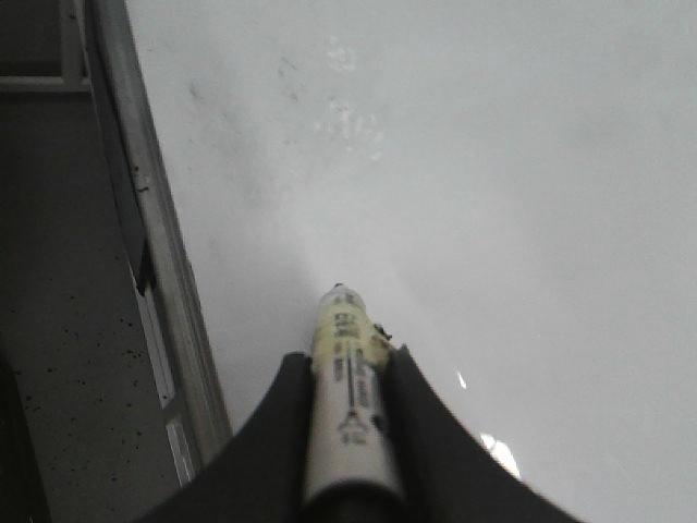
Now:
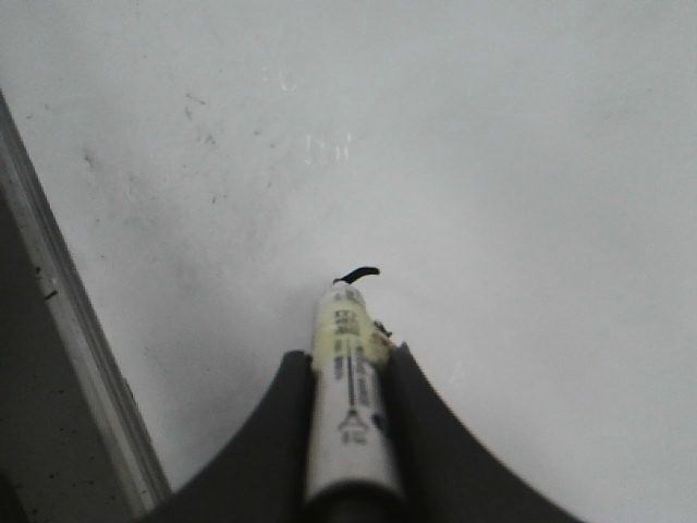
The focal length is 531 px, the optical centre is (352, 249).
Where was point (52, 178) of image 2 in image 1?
[160, 101]
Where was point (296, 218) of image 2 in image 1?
[347, 167]
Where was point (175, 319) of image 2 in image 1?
[238, 226]
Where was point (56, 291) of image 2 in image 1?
[147, 187]
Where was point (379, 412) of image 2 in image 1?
on the gripper
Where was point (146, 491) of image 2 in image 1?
[191, 347]
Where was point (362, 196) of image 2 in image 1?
[399, 160]
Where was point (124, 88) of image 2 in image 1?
[232, 44]
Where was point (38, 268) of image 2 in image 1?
[137, 167]
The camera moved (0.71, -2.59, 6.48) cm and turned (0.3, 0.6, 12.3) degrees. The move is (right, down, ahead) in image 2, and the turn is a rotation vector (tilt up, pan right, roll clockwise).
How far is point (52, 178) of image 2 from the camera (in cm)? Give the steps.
In image 1: (160, 101)
Lens distortion: small
Corrected for the turn = (160, 101) rotated by (-0.3, -0.6, -12.3) degrees = (127, 148)
Parallax in x = 127 − 52 = 75 px
Pixels from centre = 127 − 352 = -225 px
Depth = (focal length × move right − pixels from centre × move ahead) ÷ parallax = (531 × 0.71 − (-225) × 6.48) ÷ 75 = (377.01 − (-1458)) ÷ 75 = 1835.01 ÷ 75 = 24.5 cm
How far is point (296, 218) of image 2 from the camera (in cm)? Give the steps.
In image 1: (347, 167)
Lens distortion: small
Corrected for the turn = (347, 167) rotated by (-0.3, -0.6, -12.3) degrees = (324, 173)
Parallax in y = 173 − 218 = -45 px
Pixels from centre = 173 − 249 = -76 px
Depth = (focal length × move down − pixels from centre × move ahead) ÷ parallax = (531 × (-2.59) − (-76) × 6.48) ÷ (-45) = (-1375.29 − (-492.48)) ÷ (-45) = -882.81 ÷ (-45) = 19.6 cm
